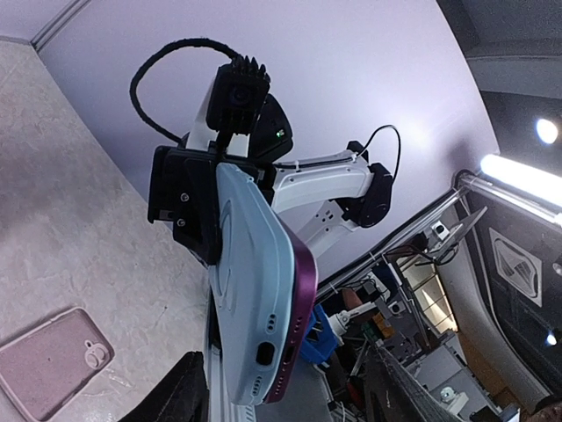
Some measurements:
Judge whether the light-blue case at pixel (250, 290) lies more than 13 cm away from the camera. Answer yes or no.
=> no
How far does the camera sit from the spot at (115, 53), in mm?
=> Around 586 mm.
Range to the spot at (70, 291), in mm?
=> Estimated at 303 mm.
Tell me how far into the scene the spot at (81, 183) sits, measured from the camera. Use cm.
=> I'd estimate 45.0 cm.
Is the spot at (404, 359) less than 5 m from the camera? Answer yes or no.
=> yes
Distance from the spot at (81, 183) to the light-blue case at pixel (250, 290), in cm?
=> My estimate is 48.7 cm.
